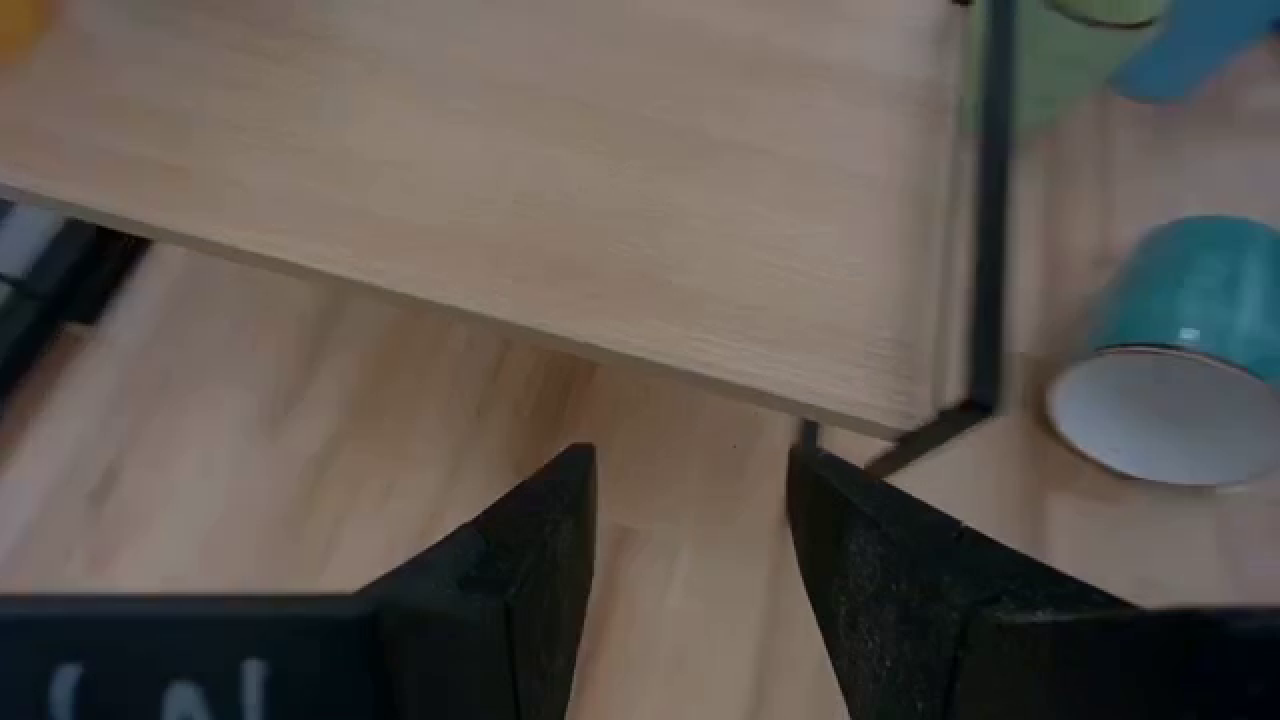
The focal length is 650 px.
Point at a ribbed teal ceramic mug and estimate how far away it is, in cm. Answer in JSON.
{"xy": [1167, 399], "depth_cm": 31.0}
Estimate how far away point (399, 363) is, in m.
0.345
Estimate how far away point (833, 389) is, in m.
0.199
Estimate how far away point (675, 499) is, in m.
0.330
